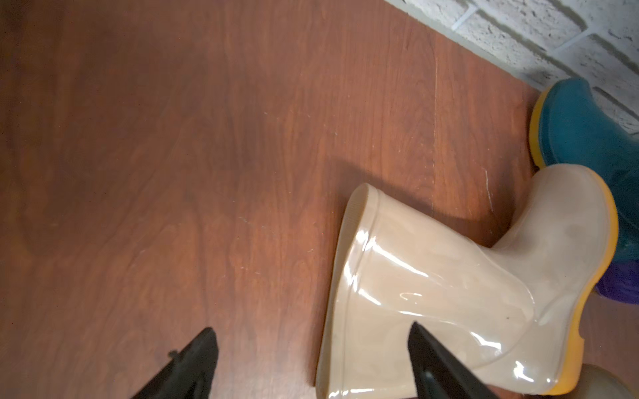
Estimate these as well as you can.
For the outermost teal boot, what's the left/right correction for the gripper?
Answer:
353 millimeters to the right.
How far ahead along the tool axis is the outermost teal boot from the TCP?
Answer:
About 247 millimeters.
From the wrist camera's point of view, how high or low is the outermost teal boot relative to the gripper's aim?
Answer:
32 millimeters up.
